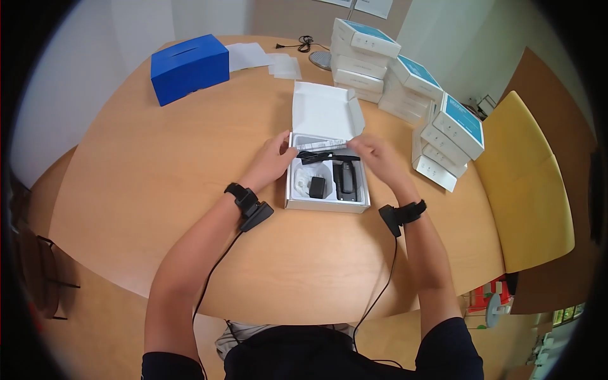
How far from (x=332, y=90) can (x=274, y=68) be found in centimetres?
27.6

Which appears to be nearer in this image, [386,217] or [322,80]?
[386,217]

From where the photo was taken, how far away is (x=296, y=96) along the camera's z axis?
1.654ft

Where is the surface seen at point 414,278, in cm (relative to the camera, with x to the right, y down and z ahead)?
(24.2, 18.2, 35.6)

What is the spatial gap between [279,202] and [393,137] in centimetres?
43.1

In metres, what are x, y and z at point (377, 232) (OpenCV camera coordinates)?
(0.167, 0.083, 0.431)

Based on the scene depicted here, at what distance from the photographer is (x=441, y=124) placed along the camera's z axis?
0.410 metres

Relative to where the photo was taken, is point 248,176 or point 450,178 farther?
point 450,178

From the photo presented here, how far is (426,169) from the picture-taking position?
1.705ft

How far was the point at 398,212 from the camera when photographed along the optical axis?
0.369 meters

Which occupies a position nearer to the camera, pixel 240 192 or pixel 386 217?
pixel 240 192

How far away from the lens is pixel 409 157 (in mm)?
566

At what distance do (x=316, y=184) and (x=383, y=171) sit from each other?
14.6cm

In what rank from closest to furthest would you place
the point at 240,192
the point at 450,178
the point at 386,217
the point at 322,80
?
the point at 240,192, the point at 386,217, the point at 450,178, the point at 322,80

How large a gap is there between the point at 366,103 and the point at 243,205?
578 millimetres

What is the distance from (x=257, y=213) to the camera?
359 mm

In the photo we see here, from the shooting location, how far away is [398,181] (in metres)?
0.358

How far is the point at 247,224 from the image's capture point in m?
0.352

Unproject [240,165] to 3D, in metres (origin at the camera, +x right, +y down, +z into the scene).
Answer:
(-0.152, -0.073, 0.428)

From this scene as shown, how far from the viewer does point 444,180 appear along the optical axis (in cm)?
51.7

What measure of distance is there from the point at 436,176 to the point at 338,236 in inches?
15.81

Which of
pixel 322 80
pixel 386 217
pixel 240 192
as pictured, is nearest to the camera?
pixel 240 192

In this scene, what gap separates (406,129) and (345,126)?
31.5cm
